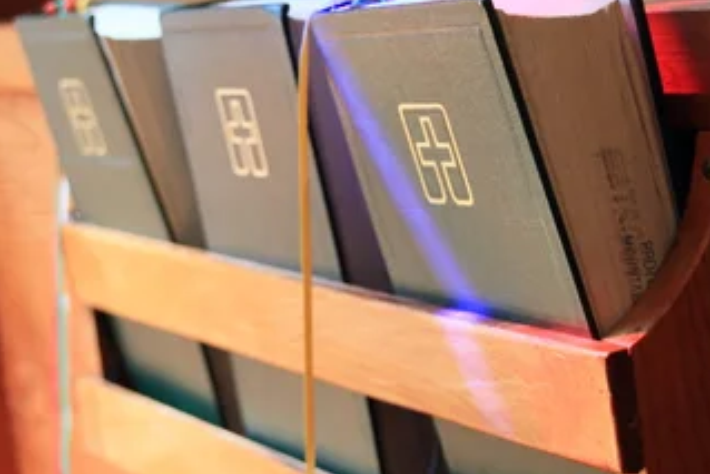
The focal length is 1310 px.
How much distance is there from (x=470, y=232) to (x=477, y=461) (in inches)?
5.4

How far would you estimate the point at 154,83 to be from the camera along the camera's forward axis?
814 mm

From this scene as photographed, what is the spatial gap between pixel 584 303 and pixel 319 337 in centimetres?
18

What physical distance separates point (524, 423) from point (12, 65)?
0.61m

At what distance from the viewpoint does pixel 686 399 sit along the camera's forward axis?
1.81 ft

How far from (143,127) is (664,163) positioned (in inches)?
14.9

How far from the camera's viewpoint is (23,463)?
4.01ft

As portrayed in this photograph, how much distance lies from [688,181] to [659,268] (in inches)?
1.6

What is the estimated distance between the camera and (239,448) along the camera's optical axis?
805 mm

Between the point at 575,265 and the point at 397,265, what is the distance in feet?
0.42

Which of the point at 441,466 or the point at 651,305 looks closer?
the point at 651,305

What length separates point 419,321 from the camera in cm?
62

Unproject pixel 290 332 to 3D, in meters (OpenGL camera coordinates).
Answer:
(-0.04, -0.05, -0.72)

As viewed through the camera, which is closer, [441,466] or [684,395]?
[684,395]

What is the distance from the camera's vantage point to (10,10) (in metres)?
1.25

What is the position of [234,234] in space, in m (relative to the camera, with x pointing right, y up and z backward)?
(-0.07, 0.00, -0.78)

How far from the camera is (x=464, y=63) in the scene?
54cm

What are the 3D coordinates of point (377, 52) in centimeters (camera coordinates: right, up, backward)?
(1, 8, -59)

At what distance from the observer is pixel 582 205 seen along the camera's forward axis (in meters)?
0.55

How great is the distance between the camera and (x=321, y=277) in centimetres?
72
